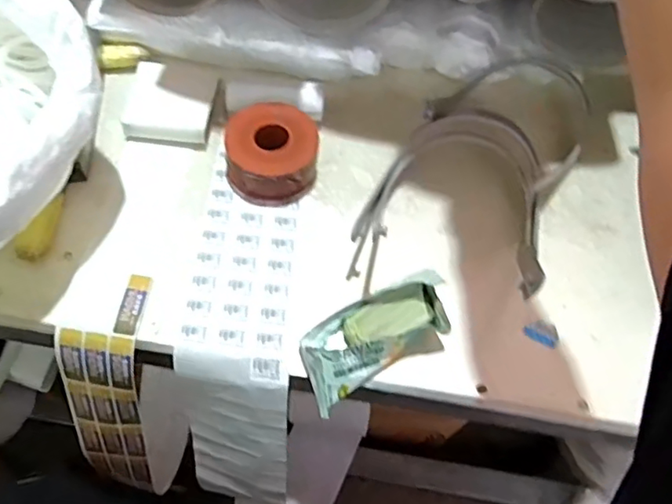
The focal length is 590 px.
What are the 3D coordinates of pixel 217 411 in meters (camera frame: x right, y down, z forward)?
(-0.117, 0.155, 0.567)

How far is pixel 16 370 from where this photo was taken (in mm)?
786

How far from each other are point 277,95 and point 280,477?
41.9 cm

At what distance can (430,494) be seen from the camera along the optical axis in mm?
920

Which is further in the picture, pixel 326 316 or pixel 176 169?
pixel 176 169

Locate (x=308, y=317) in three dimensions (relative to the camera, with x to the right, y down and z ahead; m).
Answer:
(-0.028, 0.063, 0.562)

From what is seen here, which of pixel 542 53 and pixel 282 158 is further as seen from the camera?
pixel 542 53

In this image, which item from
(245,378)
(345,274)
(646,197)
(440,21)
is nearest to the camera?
(646,197)

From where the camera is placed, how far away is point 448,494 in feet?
3.003

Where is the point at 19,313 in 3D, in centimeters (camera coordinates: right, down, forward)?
(-30.0, 5.8, 53.7)

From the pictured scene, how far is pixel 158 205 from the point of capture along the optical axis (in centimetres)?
61.3

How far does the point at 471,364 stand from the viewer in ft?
1.854

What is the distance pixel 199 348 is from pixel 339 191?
23.2 centimetres

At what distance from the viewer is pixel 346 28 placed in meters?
0.696

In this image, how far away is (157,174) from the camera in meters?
0.633

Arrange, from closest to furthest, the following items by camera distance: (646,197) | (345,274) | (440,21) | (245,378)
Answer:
(646,197) → (245,378) → (345,274) → (440,21)

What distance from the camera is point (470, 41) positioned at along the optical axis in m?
0.713

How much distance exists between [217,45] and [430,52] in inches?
10.19

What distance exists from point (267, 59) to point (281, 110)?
0.350 feet

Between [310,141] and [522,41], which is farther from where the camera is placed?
[522,41]

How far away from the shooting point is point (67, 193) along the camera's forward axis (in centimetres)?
59.9

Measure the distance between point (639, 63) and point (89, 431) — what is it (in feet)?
1.936

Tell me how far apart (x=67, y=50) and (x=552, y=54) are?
54.5cm
